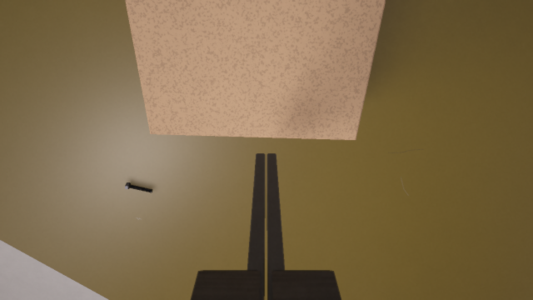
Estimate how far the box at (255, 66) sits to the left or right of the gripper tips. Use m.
About 0.005 metres left, I think.
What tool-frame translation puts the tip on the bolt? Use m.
I'd say 0.097 metres left, 0.055 metres down and 0.060 metres forward.
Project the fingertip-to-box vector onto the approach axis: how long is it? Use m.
0.023 metres in the pointing direction.
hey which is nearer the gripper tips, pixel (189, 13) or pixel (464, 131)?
Looks like pixel (189, 13).
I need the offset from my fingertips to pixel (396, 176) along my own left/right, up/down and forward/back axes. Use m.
Looks like 0.099 metres right, 0.048 metres down and 0.065 metres forward.
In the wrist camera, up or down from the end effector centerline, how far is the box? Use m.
You need 0.039 metres up.
